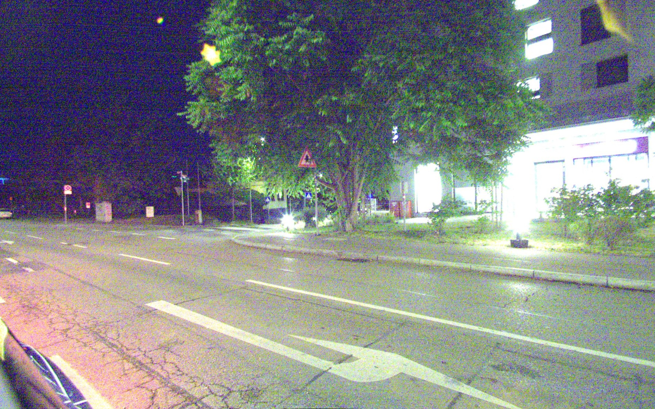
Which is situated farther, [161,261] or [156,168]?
[156,168]

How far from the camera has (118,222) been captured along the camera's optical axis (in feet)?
96.1

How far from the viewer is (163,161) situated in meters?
31.0

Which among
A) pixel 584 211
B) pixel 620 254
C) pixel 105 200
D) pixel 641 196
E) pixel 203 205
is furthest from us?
pixel 203 205

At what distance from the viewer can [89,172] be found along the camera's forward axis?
31.2m

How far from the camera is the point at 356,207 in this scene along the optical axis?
41.9ft

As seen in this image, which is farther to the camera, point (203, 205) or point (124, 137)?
point (203, 205)

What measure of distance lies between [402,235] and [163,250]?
8205 millimetres

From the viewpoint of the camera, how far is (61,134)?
37.8 meters

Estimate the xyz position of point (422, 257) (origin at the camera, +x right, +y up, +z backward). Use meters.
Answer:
(2.32, -1.22, -7.89)

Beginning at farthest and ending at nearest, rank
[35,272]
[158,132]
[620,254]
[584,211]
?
[158,132] → [584,211] → [35,272] → [620,254]

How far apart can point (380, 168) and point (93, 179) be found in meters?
26.7

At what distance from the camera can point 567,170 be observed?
57.8 ft

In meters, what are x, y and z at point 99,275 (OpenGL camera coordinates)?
(-4.71, -1.47, -7.17)

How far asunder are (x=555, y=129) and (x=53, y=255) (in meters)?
20.2

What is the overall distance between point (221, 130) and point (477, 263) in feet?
28.5

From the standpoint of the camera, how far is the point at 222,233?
1905 centimetres

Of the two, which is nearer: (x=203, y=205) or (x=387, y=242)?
(x=387, y=242)

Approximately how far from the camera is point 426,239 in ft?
34.9

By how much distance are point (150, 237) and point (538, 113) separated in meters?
15.7

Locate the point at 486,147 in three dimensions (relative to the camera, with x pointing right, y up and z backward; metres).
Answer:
(5.21, 1.73, -10.82)

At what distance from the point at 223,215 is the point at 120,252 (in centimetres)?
2770

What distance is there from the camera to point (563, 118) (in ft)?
57.7
